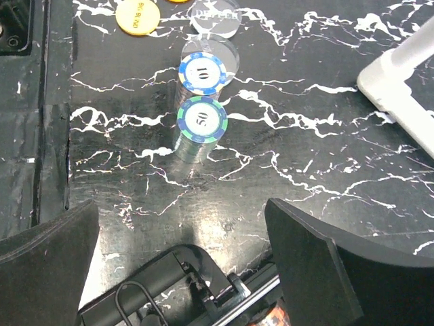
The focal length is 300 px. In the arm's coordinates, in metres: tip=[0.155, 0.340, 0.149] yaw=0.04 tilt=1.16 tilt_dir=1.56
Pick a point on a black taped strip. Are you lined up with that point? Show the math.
Black taped strip: at (0, 135)
Going straight down, the gripper lands at: (166, 226)
Offset right in the picture ≈ -0.160 m
Offset up in the picture ≈ 0.083 m
Picture right, in the arm's axes = (cos(yaw), sin(yaw)) = (cos(0.04), sin(0.04)) = (0.999, 0.040)
Picture up, in the arm's axes = (-sin(yaw), cos(yaw)) = (-0.040, 0.999)
Move = offset right × picture right + offset up × picture up = -0.160 × (0.999, 0.040) + 0.083 × (-0.040, 0.999) = (-0.163, 0.077) m
New position = tip + move = (0.155, 0.340) + (-0.163, 0.077) = (-0.008, 0.417) m
Length of the move = √((-0.163)² + 0.077²) = 0.180 m
Lined up (within 0.02 m)? 0.180 ≥ 0.02, so no
